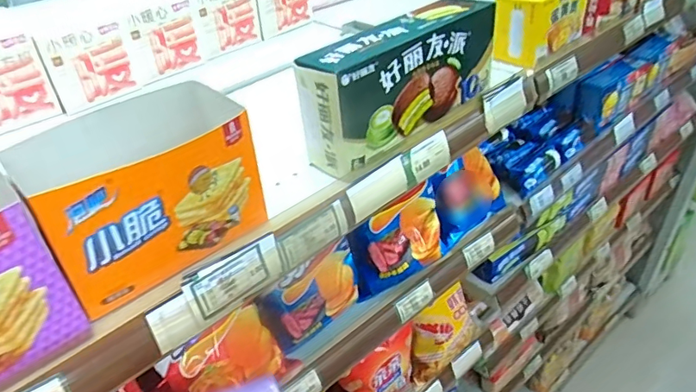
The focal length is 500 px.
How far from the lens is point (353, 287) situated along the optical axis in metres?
0.58

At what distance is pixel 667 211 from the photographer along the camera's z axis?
5.264 ft

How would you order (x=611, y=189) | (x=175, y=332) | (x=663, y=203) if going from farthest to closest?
(x=663, y=203) > (x=611, y=189) > (x=175, y=332)

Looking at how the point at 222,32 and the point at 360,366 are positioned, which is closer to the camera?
the point at 360,366

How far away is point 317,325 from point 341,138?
0.733 feet

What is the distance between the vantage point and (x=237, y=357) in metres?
0.47

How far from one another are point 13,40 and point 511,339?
1.02 m

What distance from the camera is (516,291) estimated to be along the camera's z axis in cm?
98.5

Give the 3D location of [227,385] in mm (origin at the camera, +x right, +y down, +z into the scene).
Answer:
(-114, 178, 463)

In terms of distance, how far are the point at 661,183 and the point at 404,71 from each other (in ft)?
4.05

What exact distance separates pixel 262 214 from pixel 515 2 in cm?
42.0

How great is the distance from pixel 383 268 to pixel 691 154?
4.052 ft

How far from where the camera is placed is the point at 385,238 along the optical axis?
0.58 metres

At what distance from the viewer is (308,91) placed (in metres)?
0.45

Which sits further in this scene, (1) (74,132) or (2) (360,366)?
(2) (360,366)

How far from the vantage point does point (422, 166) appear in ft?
1.71

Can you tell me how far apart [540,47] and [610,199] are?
2.113ft

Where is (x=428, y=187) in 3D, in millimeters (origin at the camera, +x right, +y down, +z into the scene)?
(95, -10, 604)

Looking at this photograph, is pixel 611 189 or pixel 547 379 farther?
pixel 547 379

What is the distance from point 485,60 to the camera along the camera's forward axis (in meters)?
0.55

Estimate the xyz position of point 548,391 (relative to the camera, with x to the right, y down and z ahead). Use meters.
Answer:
(0.573, 0.563, 1.482)

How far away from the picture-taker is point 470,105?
22.24 inches

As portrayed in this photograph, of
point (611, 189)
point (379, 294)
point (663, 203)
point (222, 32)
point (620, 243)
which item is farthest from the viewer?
point (663, 203)
